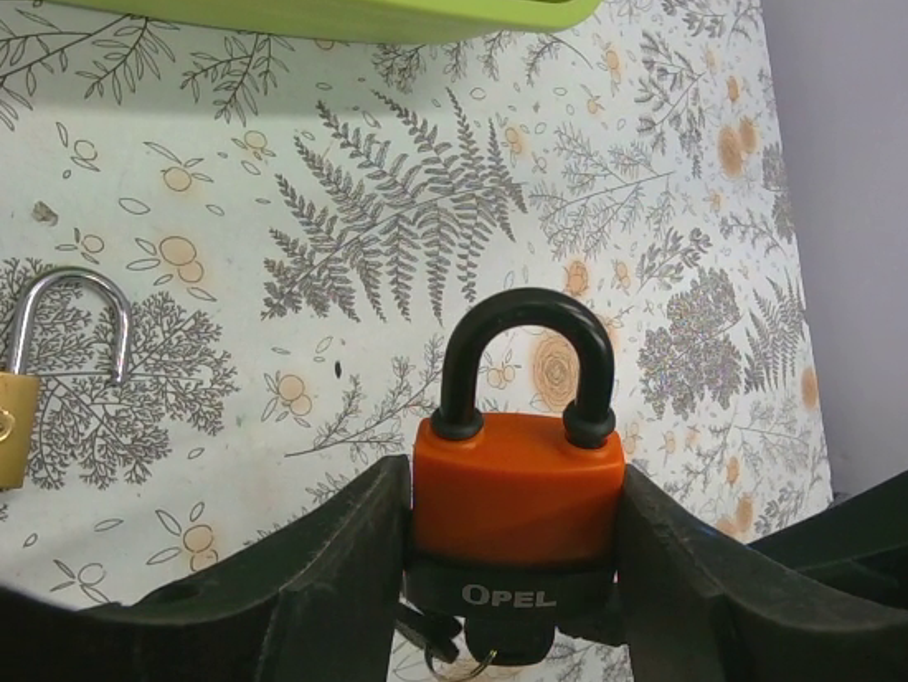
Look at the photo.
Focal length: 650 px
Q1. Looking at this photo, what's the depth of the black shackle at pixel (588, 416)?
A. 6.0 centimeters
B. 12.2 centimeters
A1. B.

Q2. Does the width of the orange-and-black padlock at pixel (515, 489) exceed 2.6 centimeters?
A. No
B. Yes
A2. B.

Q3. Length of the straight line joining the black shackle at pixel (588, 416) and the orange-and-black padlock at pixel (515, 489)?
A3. 1.9 centimeters

